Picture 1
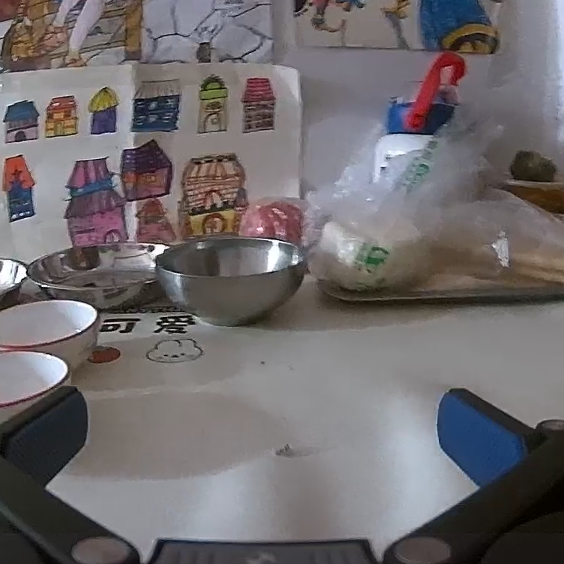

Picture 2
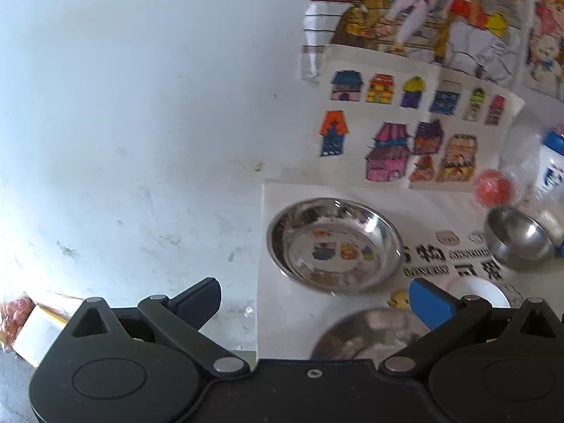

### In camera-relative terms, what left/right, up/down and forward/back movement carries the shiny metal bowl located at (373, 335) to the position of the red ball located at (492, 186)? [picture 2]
right: 26.1 cm, up: 16.1 cm, forward: 19.2 cm

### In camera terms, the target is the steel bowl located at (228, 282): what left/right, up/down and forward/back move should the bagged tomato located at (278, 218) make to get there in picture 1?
left: 4.2 cm, down: 5.9 cm, back: 14.3 cm

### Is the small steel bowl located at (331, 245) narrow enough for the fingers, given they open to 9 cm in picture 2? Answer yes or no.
no

